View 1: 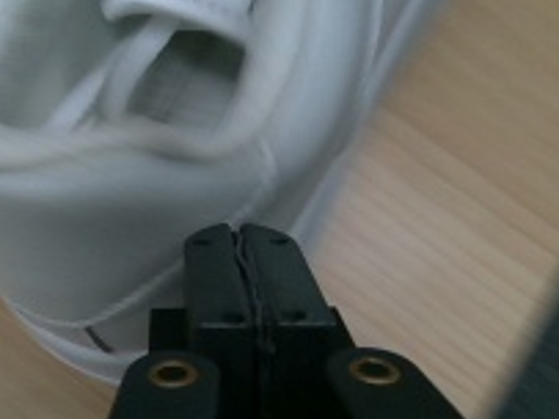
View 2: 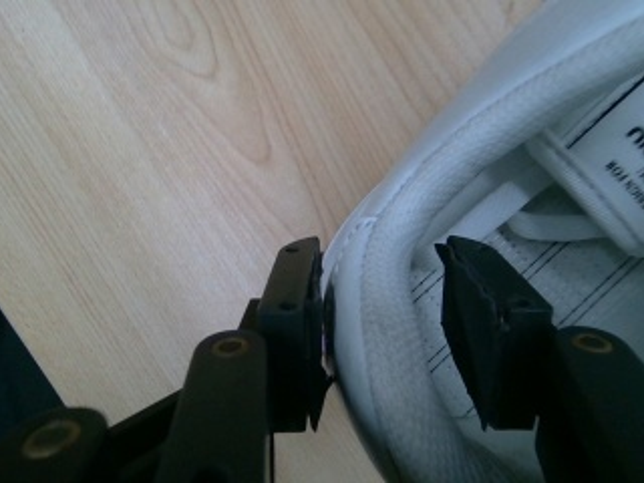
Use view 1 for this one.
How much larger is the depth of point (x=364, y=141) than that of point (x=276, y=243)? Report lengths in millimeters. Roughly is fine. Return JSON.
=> {"estimate_mm": 135}
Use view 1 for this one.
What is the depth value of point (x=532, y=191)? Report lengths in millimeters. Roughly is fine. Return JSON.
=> {"estimate_mm": 247}
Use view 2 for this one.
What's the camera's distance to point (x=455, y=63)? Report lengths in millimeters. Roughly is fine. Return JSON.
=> {"estimate_mm": 153}
